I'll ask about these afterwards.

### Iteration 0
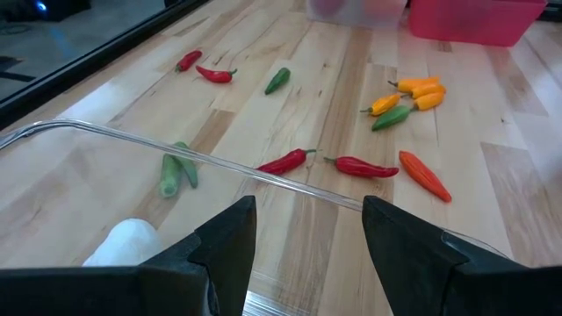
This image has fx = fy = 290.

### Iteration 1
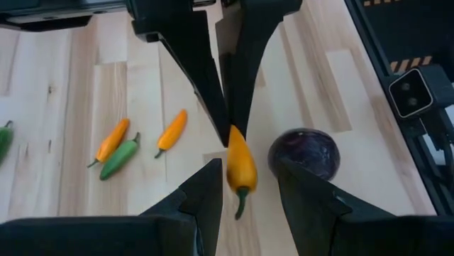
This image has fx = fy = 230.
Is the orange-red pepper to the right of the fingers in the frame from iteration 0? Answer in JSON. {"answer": true}
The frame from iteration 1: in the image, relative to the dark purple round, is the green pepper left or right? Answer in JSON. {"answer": "left"}
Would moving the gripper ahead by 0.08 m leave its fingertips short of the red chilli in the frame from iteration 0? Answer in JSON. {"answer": true}
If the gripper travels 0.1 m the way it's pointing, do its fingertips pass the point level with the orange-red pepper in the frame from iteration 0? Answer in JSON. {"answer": false}
